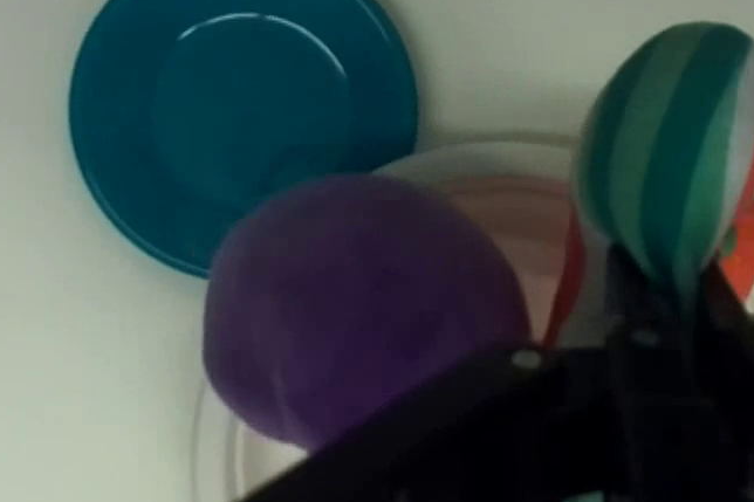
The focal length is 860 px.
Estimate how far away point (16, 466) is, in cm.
25.3
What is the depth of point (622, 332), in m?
0.130
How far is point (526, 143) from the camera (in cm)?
27.2
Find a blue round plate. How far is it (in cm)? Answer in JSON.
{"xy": [212, 84], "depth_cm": 25.5}
